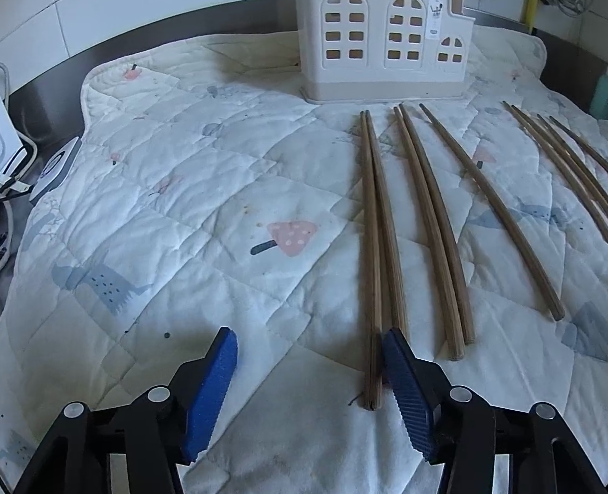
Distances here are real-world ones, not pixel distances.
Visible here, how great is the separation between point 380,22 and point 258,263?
25.2 centimetres

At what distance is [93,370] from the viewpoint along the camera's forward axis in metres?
0.121

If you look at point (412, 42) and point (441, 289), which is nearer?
point (441, 289)

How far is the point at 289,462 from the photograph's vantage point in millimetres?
96

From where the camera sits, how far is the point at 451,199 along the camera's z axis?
0.609 feet

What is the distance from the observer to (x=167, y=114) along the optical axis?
31.3 cm

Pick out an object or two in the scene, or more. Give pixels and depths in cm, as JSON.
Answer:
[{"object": "cream utensil holder", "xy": [382, 37], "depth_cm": 24.2}, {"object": "white quilted mat", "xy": [188, 212], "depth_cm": 19.0}]

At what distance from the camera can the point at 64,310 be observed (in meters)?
0.143

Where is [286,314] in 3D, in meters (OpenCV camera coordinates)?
(-0.008, 0.031, 0.140)

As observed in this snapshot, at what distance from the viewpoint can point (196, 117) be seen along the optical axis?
0.294 metres

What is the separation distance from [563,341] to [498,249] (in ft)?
0.221

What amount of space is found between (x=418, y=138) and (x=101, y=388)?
275 millimetres

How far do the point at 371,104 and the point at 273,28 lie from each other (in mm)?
197

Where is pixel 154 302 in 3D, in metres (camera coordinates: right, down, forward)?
(-0.078, 0.029, 0.146)

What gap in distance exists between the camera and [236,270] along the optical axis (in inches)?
6.18

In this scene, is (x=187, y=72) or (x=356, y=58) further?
(x=187, y=72)

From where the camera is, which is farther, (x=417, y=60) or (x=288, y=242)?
(x=417, y=60)

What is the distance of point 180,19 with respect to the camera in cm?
30.6
